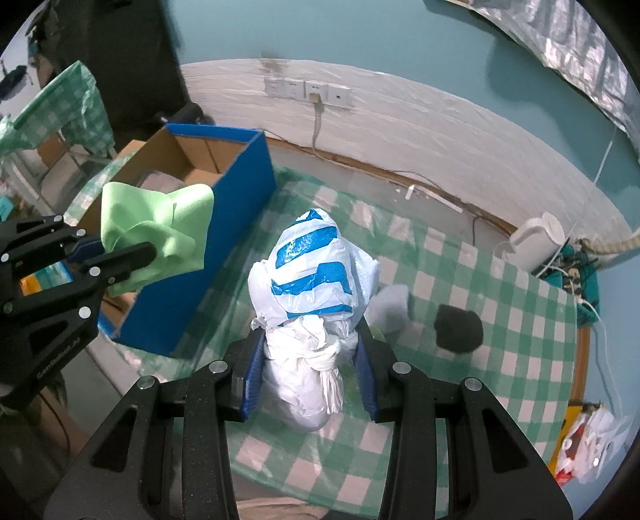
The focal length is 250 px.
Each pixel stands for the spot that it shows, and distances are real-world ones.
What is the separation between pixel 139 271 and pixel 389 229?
308 mm

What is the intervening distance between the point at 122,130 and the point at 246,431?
114.9 centimetres

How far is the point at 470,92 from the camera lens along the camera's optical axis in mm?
463

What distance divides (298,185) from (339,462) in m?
0.383

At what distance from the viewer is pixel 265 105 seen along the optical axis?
852mm

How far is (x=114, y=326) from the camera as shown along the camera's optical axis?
19.9cm

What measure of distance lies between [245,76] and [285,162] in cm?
41.3

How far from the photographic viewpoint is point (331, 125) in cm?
81.7

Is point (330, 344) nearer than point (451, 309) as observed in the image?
Yes

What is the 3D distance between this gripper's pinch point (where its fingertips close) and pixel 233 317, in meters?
0.180

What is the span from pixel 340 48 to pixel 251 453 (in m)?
0.925

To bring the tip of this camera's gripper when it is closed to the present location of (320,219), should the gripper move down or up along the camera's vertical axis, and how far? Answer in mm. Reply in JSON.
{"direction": "up", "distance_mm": 52}

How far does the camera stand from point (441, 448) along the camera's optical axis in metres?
0.201

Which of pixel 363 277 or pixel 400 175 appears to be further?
pixel 400 175

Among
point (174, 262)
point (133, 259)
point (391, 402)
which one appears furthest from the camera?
point (174, 262)

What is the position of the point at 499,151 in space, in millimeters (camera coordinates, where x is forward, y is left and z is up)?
(552, -598, 338)

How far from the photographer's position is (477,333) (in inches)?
9.48

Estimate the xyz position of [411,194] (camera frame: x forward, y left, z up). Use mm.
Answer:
(854, -381, 243)

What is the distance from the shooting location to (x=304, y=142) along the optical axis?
3.096 ft

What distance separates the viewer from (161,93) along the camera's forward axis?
2.586 feet

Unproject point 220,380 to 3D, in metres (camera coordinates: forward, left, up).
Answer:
(0.071, 0.030, -0.040)

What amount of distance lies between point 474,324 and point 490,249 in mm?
690

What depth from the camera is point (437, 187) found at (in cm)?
81.5

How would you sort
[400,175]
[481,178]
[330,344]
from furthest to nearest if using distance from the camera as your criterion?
1. [400,175]
2. [481,178]
3. [330,344]

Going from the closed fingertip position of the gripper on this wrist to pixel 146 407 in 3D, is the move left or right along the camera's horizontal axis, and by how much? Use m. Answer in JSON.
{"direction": "left", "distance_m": 0.050}

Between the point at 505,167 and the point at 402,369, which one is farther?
the point at 505,167

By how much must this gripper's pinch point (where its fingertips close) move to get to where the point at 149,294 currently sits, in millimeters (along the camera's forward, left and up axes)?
(75, 159, 2)
